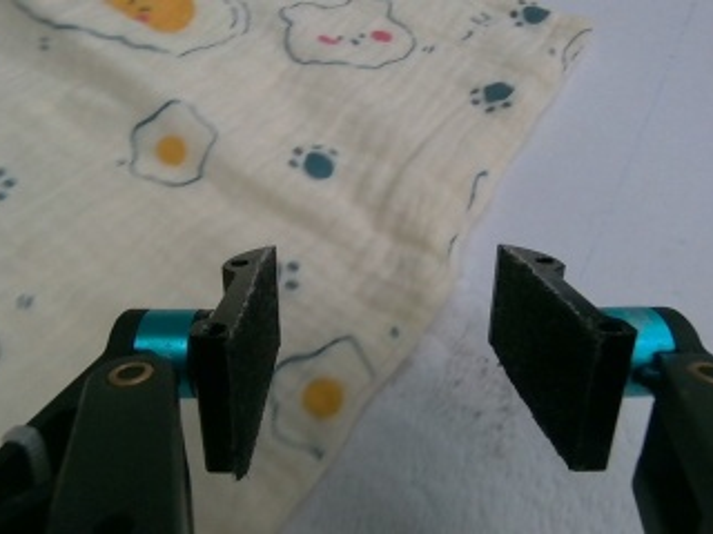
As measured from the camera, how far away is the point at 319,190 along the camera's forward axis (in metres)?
0.15

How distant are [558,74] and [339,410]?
0.16 metres

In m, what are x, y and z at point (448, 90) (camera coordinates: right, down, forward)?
(0.035, -0.067, 0.185)

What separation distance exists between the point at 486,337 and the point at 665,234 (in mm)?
77

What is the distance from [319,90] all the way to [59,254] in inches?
4.05

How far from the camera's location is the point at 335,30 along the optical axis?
7.68 inches

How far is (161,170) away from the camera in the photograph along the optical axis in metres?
0.15

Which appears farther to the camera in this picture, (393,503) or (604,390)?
(393,503)

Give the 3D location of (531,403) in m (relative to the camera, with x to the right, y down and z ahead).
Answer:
(0.031, 0.024, 0.087)

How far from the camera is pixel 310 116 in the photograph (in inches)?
6.62

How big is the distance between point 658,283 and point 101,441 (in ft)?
0.52

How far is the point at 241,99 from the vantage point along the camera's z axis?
0.17 metres

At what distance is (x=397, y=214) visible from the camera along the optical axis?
151 millimetres

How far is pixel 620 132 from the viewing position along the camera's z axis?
186mm

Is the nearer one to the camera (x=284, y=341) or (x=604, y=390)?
(x=604, y=390)

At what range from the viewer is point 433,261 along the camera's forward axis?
0.14 meters

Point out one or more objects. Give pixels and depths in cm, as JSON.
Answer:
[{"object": "cloth", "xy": [143, 143], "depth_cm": 15.2}]
